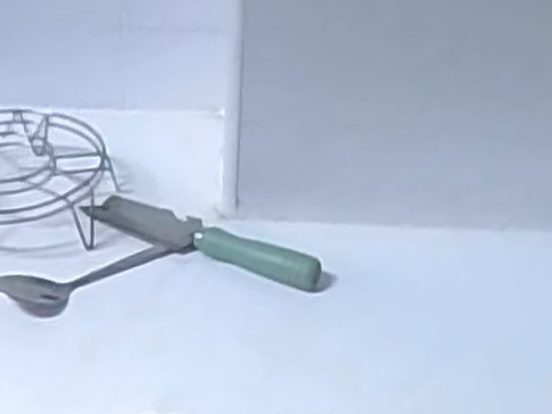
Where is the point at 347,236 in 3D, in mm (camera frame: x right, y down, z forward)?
(58, 24, 724)

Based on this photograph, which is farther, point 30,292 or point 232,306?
point 232,306

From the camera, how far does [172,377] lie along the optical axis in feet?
2.48

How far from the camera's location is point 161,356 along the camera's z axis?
743 mm

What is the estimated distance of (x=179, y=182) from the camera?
0.94 m

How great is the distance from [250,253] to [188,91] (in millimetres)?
386

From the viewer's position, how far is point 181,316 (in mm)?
712

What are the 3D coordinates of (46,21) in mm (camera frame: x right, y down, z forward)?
(-240, -195, 899)

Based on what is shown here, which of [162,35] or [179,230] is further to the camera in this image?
[162,35]

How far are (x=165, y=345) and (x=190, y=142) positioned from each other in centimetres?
25.1

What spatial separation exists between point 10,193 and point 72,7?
268 millimetres

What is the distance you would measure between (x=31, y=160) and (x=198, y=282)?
0.19 metres

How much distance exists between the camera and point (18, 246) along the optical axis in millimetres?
671

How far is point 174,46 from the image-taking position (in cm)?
90.5

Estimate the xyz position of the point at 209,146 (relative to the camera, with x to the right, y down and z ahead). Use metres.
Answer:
(-0.069, -0.063, 0.908)

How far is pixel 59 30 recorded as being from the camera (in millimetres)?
900

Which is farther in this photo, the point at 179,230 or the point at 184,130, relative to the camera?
the point at 184,130

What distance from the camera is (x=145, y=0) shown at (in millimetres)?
808

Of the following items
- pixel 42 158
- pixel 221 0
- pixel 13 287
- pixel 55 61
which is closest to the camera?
pixel 13 287

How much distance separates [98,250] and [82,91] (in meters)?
0.41

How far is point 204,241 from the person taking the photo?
66.9 cm

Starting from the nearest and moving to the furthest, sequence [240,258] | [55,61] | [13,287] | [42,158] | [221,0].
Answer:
[13,287], [240,258], [42,158], [221,0], [55,61]

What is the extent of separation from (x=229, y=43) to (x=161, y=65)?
7.8cm
